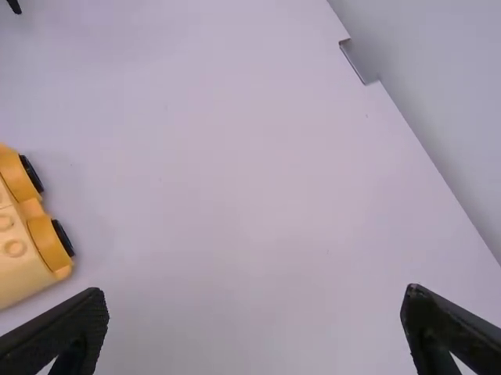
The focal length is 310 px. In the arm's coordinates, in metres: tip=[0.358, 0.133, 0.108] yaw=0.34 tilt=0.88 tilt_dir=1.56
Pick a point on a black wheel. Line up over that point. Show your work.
Black wheel: pixel (30, 171)
Where the gripper would land: (177, 303)
Gap right in the picture ≈ -0.103 m
Gap up in the picture ≈ 0.080 m
Picture right, in the arm's axes = (cos(yaw), sin(yaw)) = (cos(0.34), sin(0.34)) = (0.943, 0.333)
Picture up, in the arm's axes = (-sin(yaw), cos(yaw)) = (-0.333, 0.943)
Move = gap right × picture right + gap up × picture up = -0.103 × (0.943, 0.333) + 0.080 × (-0.333, 0.943) = (-0.124, 0.041) m
Target = tip + move = (0.358, 0.133) + (-0.124, 0.041) = (0.234, 0.174) m
Distance to move = √((-0.124)² + 0.041²) = 0.131 m
Lined up before the move (within 0.02 m)? 0.131 ≥ 0.02, so no
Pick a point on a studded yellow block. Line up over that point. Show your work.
Studded yellow block: pixel (35, 261)
Where the gripper would land: (177, 303)
Gap right in the picture ≈ -0.086 m
Gap up in the picture ≈ 0.022 m
Picture right, in the arm's axes = (cos(yaw), sin(yaw)) = (cos(0.34), sin(0.34)) = (0.943, 0.333)
Picture up, in the arm's axes = (-sin(yaw), cos(yaw)) = (-0.333, 0.943)
Move = gap right × picture right + gap up × picture up = -0.086 × (0.943, 0.333) + 0.022 × (-0.333, 0.943) = (-0.088, -0.008) m
Target = tip + move = (0.358, 0.133) + (-0.088, -0.008) = (0.270, 0.125) m
Distance to move = √((-0.088)² + (-0.008)²) = 0.088 m
Lined up before the move (within 0.02 m)? 0.088 ≥ 0.02, so no
